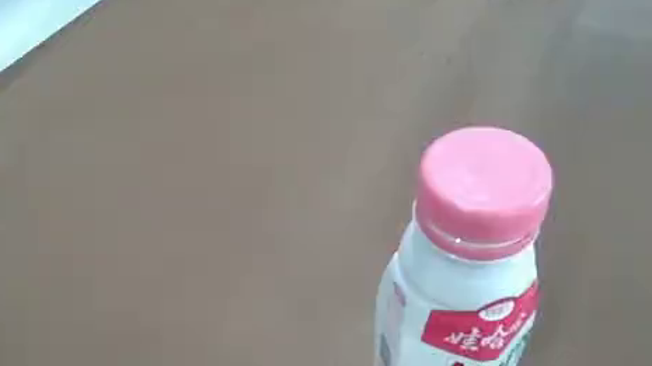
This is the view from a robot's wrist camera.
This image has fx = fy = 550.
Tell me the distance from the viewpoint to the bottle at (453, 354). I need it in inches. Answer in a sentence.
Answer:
Its depth is about 7.9 inches.
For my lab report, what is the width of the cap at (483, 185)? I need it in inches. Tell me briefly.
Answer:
1.5 inches
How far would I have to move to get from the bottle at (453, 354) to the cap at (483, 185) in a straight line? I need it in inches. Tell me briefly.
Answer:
approx 2.8 inches
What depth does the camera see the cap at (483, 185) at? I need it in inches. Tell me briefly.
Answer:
Somewhere near 6.3 inches.
